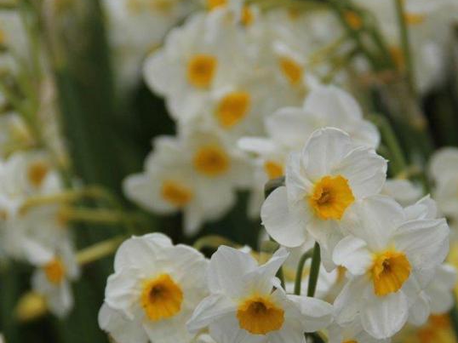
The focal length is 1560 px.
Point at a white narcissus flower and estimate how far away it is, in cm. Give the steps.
Location: (256, 306)
Edges: (207, 281), (314, 330)
Span in pixels = sqrt((314 - 207)^2 + (330 - 281)^2) = 118 px
Actual span ≈ 3.6 cm
Depth = focal length * actual span / span in pixels = 1560 * 3.6 / 118 = 47.6 cm
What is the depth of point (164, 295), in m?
0.515
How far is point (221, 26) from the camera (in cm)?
69.2
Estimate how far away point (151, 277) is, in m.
0.516
